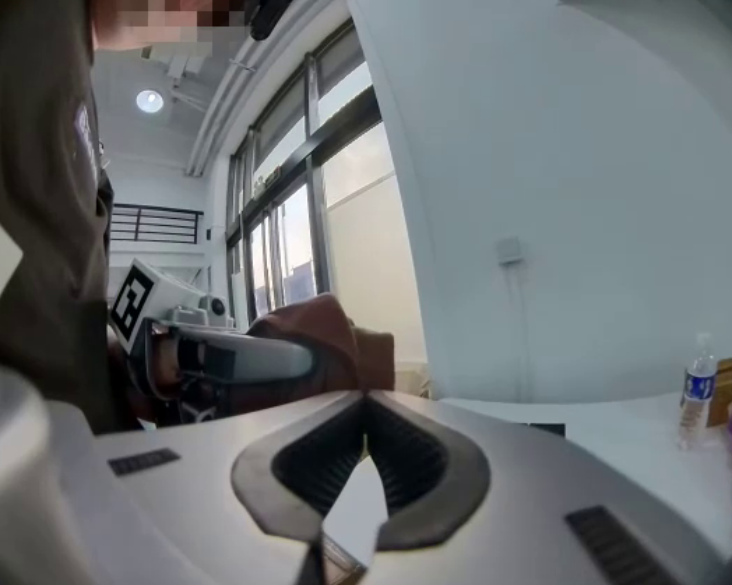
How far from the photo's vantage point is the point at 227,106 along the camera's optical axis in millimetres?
2237

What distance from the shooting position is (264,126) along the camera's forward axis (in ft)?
8.283

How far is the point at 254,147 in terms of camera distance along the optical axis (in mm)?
2611

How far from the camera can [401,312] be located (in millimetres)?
1234

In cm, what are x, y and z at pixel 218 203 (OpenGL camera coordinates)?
(-247.3, 149.9, -293.8)

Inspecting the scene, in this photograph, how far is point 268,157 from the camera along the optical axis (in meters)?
2.350

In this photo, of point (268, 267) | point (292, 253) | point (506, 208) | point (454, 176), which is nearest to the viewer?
point (506, 208)

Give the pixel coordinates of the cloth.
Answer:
(324,334)

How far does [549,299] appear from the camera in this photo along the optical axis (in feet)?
1.823

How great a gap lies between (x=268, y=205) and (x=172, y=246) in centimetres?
255.9

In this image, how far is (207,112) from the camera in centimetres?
218.4

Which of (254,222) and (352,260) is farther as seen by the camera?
(254,222)

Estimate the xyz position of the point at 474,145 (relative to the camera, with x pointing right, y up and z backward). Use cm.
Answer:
(41.8, 55.7, -65.9)

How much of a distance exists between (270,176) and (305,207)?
704 mm

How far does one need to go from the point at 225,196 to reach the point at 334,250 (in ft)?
9.607

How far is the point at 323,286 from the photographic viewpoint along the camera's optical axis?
1593 millimetres

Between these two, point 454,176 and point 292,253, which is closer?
point 454,176

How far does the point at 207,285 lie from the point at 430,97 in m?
3.825
